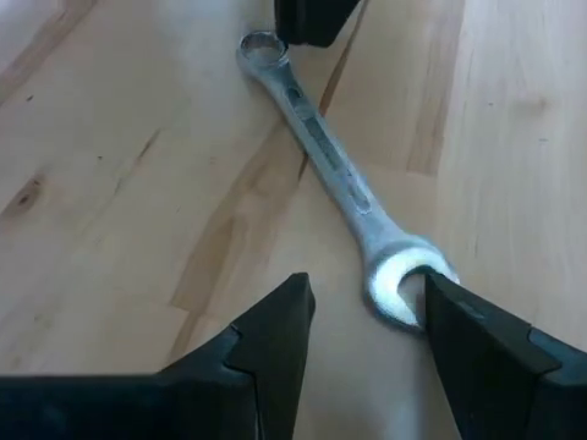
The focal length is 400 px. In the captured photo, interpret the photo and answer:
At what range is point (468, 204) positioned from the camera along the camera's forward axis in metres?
0.125

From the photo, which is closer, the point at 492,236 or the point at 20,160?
the point at 492,236

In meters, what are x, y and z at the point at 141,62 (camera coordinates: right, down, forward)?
(-0.062, -0.064, 0.168)

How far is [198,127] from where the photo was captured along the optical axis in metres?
0.150

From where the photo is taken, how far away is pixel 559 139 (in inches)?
5.23

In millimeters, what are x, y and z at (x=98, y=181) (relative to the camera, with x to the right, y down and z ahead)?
(-67, -13, 144)

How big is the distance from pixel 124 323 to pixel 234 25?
0.415 ft

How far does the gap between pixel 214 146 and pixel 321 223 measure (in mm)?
50

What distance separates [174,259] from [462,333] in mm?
87

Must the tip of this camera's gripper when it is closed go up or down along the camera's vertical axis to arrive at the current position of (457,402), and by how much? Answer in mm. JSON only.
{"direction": "down", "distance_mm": 20}

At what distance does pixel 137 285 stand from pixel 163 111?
6.9 cm

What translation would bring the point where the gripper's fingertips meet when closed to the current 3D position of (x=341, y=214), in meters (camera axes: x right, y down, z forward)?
(-0.005, -0.022, 0.020)

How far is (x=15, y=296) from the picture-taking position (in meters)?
0.128

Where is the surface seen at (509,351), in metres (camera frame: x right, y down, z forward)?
(0.036, 0.022, 0.062)

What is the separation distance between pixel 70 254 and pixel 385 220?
10.0cm

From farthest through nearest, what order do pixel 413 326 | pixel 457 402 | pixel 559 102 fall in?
pixel 559 102 > pixel 413 326 > pixel 457 402

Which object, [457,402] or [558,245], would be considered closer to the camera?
[457,402]

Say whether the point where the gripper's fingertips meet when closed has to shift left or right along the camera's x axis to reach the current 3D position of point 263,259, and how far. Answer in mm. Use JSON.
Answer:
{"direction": "left", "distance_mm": 30}

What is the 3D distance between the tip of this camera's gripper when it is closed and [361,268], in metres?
0.012

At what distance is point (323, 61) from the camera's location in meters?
0.159

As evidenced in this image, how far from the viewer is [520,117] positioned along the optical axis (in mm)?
140

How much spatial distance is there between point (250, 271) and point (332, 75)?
0.084 m

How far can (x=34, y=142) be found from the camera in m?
0.156

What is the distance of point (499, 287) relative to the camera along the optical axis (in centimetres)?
11.1

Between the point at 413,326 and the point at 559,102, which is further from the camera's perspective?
the point at 559,102

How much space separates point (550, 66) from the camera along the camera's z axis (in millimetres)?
143

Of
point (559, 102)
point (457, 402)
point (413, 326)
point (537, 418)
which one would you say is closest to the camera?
point (537, 418)
